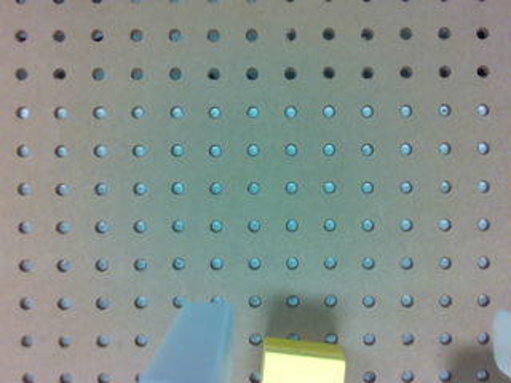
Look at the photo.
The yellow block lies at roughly thirty centimetres from the camera.
